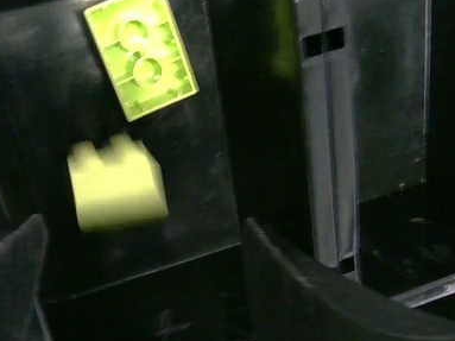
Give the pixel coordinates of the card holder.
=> card holder not found
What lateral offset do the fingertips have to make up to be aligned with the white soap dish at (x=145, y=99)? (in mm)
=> can't see any white soap dish
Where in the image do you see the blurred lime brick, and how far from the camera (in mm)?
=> (x=118, y=187), 167 mm
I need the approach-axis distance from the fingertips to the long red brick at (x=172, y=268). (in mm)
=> not found
